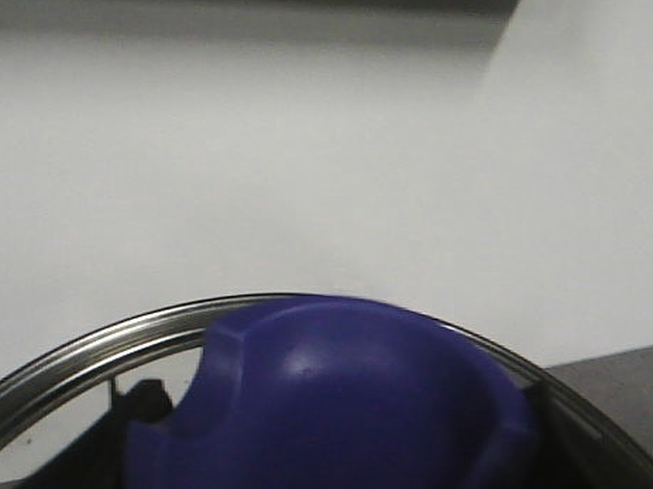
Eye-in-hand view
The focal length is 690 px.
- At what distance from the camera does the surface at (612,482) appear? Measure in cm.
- 8.7 centimeters
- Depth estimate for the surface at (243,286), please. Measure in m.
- 0.422 meters
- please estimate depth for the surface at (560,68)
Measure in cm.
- 44.8 centimeters
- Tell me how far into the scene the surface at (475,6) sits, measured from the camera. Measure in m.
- 0.405 meters
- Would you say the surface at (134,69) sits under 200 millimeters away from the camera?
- no
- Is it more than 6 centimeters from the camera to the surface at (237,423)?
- yes
